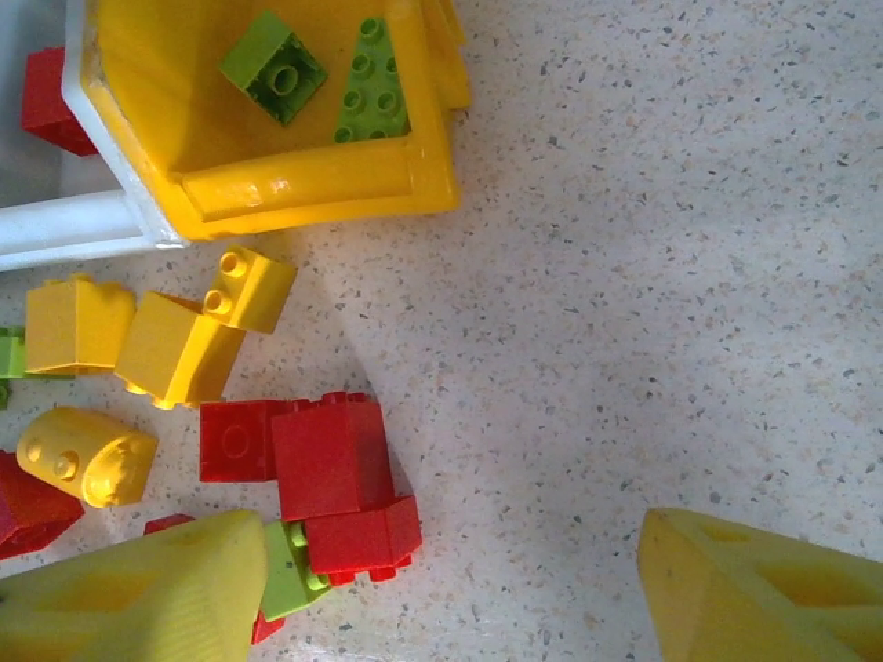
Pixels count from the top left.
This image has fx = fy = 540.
> To bring the red lego at (x=47, y=117) horizontally closer to the small green brick at (x=268, y=62), is moving it leftward in the image the wrong way?
Yes
> In a left-right flipped copy of this image, is the gripper to the left or right of the small green brick at (x=268, y=62)?
Left
> Does a band rising from the image's bottom edge touch the small green brick at (x=268, y=62) before it touches the yellow brick at (x=80, y=451)?
No
> Turn the image a quarter turn counterclockwise. Which of the yellow brick at (x=80, y=451) or the small green brick at (x=268, y=62) would then be further left?
The small green brick
> If a hand at the photo's centre retreats from the yellow brick at (x=80, y=451), does it go right or left?
Right
